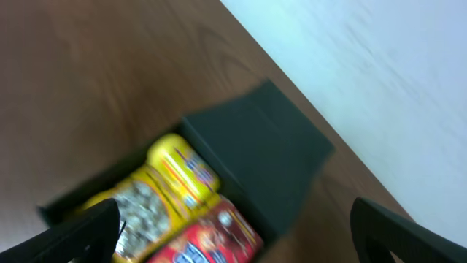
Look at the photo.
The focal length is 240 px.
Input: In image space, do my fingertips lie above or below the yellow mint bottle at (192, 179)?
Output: Below.
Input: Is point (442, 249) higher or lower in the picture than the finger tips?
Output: Lower.
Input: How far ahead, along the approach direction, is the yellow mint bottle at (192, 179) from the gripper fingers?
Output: ~17.3 centimeters.
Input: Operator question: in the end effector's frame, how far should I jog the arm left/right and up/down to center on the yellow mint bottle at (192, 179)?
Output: Left by 5.0 centimeters, down by 10.8 centimeters.
